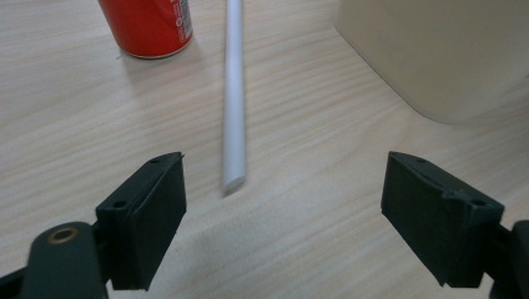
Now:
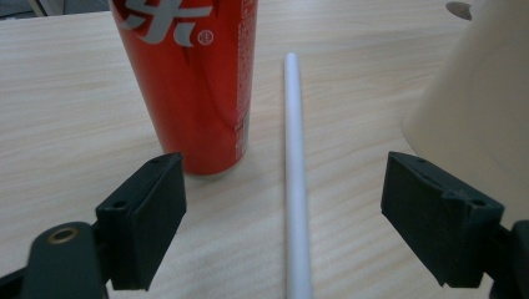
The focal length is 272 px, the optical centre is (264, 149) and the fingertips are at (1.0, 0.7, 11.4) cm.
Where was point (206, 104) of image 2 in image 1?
out of view
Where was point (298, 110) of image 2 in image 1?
[239, 8]
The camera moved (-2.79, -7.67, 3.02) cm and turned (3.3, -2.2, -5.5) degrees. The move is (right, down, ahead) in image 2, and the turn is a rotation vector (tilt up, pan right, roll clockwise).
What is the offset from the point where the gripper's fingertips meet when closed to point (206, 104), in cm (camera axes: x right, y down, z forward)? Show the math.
In image 1: out of view, so can't triangulate
Depth ≈ 12.4 cm
Right of the camera = (x - centre x) · depth / focal length = (206 - 264) · 12.4 / 272 = -2.6 cm
Down from the camera = (y - centre y) · depth / focal length = (104 - 149) · 12.4 / 272 = -2.1 cm
Offset = (right, down, depth) - fingertips = (-2.6, -2.1, 12.4) - (1.0, 0.7, 11.4) = (-3.6, -2.8, 1.0) cm
Between the fingers? no
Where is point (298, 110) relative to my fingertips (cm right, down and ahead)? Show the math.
In image 1: (239, 8)
Lens distortion: small
Without the rotation = (239, 8) rotated by (-3.3, 2.2, 5.5) degrees = (263, 26)
Shift in y = 26 - 110 = -84 px
Pixels from centre = 26 - 149 = -123 px
Depth = (focal length · move down - pixels from centre · move ahead) / shift = (272 · (-7.67) - (-123) · 3.02) / (-84) = (-2086.24 - (-371.46)) / (-84) = -1714.78 / (-84) = 20.4 cm
Right of the camera = (x - centre x) · depth / focal length = (298 - 264) · 20.4 / 272 = 2.5 cm
Down from the camera = (y - centre y) · depth / focal length = (110 - 149) · 20.4 / 272 = -2.9 cm
Offset = (right, down, depth) - fingertips = (2.5, -2.9, 20.4) - (1.0, 0.7, 11.4) = (1.5, -3.6, 9.0) cm
Between the fingers? no
